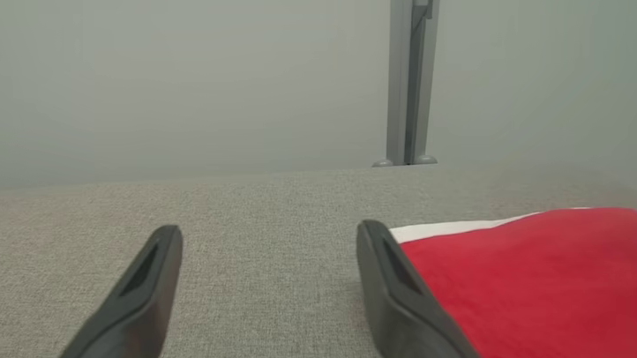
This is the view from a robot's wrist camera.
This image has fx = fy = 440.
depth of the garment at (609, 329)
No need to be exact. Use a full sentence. From the viewpoint of this photo, the garment at (609, 329) is 19 centimeters away.
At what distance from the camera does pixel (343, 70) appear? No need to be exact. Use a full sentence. From the look of it, pixel (343, 70) is 71 centimeters from the camera.
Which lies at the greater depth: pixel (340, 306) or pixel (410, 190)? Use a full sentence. Checking pixel (340, 306) against pixel (410, 190), the farther from the camera turns out to be pixel (410, 190).
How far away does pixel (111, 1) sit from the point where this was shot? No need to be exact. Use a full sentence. In this image, the depth of pixel (111, 1) is roughly 63 centimeters.
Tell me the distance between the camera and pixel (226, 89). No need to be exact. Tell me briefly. Pixel (226, 89) lies at roughly 71 centimeters from the camera.
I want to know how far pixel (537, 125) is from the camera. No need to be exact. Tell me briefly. Pixel (537, 125) has a depth from the camera of 76 centimeters.
